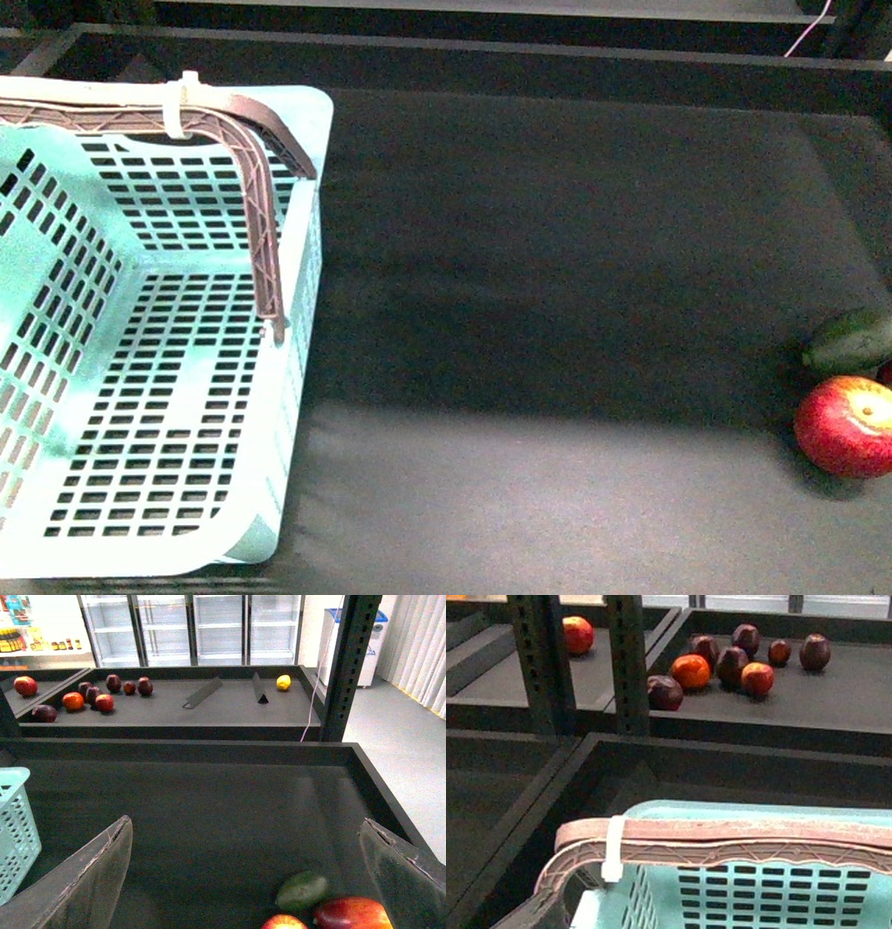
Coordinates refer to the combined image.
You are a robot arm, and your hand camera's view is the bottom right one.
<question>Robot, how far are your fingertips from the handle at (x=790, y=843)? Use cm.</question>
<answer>19.1 centimetres.</answer>
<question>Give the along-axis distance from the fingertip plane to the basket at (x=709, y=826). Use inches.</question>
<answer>6.7 inches from the fingertips.</answer>
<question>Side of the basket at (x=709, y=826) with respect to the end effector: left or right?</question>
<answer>Easy: left.</answer>
